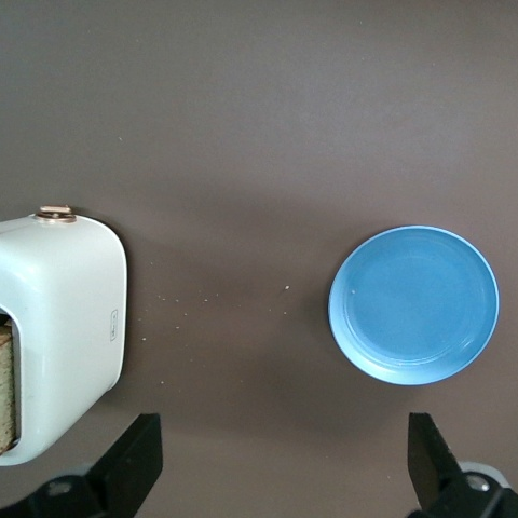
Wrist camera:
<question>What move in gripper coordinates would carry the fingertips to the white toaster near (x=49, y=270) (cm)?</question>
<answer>The TCP reaches the white toaster near (x=49, y=270) after a tool-frame translation of 22.5 centimetres left, 3.8 centimetres up and 20.9 centimetres forward.</answer>
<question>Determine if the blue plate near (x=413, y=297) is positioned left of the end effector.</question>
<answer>Nope.</answer>
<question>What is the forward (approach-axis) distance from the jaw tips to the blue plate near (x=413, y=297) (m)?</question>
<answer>The approach-axis offset between the TCP and the blue plate near (x=413, y=297) is 0.343 metres.</answer>
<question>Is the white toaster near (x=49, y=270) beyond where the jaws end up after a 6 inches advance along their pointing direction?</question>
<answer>Yep.</answer>
